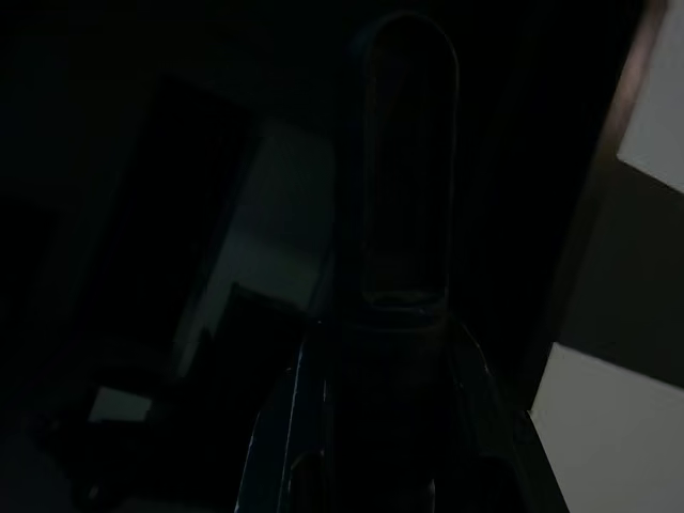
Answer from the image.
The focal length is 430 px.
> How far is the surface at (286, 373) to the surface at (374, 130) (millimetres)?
roughly 45 millimetres
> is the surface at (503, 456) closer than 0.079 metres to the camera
yes
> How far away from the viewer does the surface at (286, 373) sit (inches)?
roughly 3.0 inches
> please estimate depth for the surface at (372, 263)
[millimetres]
roughly 77 millimetres
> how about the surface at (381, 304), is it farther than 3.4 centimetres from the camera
yes
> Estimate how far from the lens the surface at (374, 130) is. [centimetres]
roughly 7.2 centimetres
